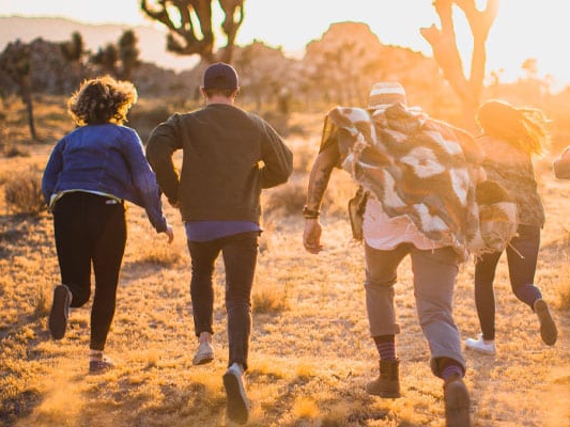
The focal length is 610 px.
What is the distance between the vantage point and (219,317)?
580 cm

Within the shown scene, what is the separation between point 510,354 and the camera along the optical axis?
449 cm

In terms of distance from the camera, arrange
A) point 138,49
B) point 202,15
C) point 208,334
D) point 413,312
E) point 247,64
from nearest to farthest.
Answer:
point 208,334 → point 413,312 → point 202,15 → point 138,49 → point 247,64

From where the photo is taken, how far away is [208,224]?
3.45 m

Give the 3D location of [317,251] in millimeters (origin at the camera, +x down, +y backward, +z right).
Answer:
(212, -3374, 179)

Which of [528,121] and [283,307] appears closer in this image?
[528,121]

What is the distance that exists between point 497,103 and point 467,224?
141cm

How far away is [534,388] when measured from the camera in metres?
3.76

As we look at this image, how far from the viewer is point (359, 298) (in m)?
6.33

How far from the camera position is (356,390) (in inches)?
146

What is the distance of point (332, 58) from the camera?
6483cm

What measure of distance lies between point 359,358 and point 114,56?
39.5 meters

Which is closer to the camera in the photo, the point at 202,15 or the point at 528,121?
the point at 528,121

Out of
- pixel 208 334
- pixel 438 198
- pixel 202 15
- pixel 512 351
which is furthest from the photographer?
pixel 202 15

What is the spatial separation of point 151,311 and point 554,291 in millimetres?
4061

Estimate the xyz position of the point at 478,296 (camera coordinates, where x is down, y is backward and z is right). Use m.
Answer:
(0.60, -4.32, 1.40)

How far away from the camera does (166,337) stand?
17.3ft

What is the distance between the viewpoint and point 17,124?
113ft

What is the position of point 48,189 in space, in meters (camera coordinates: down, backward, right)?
(-0.15, -3.91, -1.49)

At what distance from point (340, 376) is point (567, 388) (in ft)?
4.66

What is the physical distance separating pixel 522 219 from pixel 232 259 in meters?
2.02

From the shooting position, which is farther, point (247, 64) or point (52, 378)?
point (247, 64)

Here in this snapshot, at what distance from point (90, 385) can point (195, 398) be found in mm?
762
